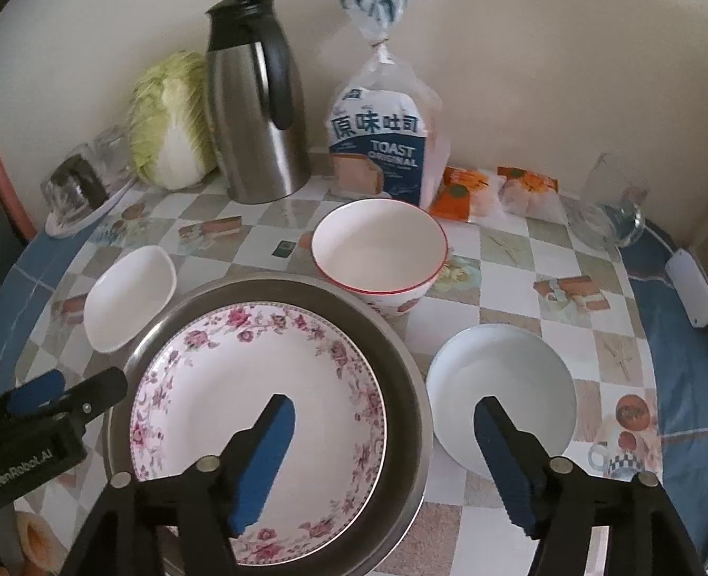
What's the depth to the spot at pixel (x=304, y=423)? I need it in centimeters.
About 20.8 cm.

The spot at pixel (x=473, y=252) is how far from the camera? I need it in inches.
About 13.4 in.

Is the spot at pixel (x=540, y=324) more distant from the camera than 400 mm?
No.

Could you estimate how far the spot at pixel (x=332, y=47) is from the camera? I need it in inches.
About 14.4 in.

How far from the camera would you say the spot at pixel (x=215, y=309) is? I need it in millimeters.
About 231 mm.

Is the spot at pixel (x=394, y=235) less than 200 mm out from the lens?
No.

